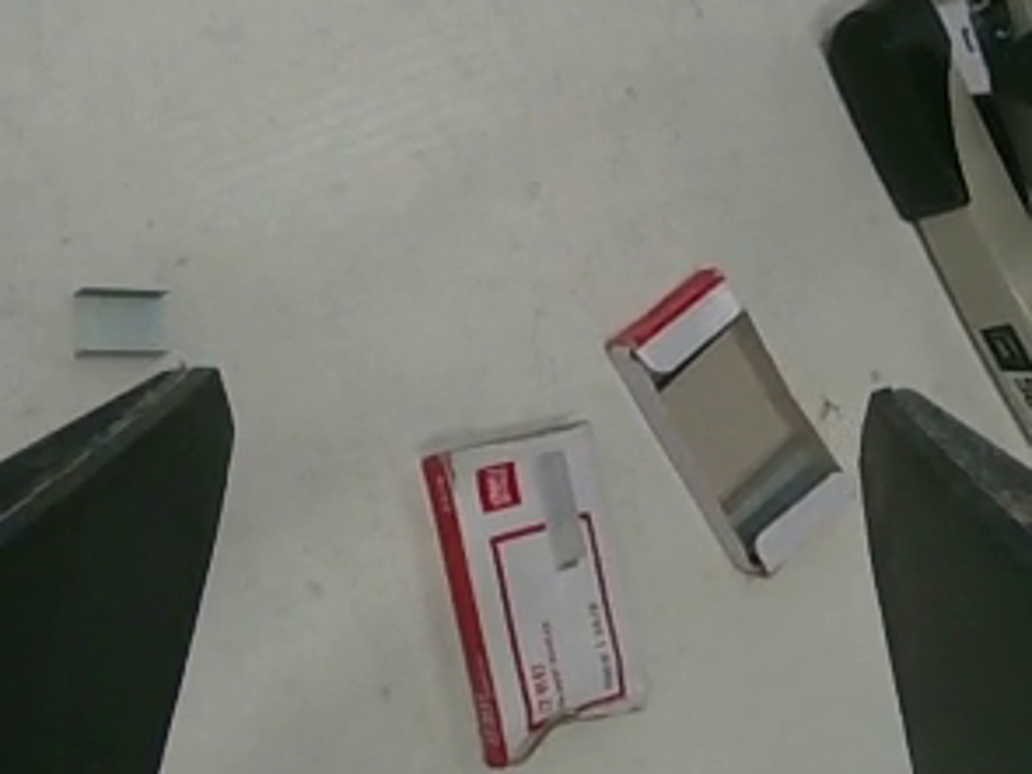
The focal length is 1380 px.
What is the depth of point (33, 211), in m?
0.270
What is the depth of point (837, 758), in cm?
35.1
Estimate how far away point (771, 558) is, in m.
0.342
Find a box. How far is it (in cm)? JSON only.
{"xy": [526, 534], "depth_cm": 30.2}
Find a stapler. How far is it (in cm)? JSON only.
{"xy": [977, 166], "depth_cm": 39.3}
